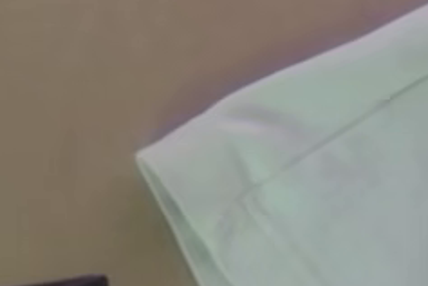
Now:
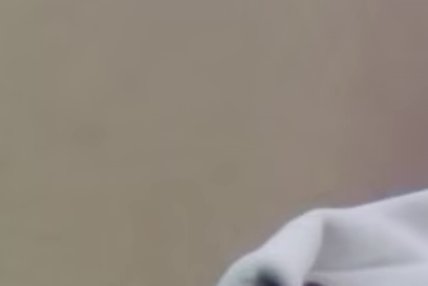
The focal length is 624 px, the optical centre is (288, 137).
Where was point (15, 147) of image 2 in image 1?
out of view
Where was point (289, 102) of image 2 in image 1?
out of view
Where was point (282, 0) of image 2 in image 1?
out of view
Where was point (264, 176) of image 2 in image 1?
out of view
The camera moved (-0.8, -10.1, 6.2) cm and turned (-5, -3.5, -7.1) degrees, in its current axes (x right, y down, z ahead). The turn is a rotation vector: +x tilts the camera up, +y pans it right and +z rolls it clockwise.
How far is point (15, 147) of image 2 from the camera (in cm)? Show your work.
In image 1: out of view, so can't triangulate
Estimated depth ~ 17.6 cm
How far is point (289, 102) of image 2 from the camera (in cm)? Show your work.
In image 1: out of view, so can't triangulate
Estimated depth ~ 19.3 cm
